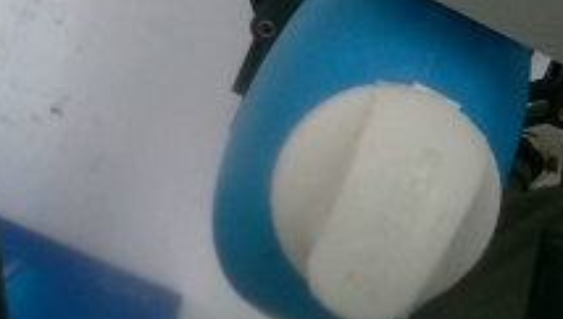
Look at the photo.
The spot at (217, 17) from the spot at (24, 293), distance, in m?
0.192m
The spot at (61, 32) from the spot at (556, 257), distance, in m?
0.315m
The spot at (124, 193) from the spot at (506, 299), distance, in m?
0.300m
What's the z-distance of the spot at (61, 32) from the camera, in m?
0.338m
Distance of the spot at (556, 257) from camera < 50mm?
Nope
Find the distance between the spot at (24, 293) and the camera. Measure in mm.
270mm
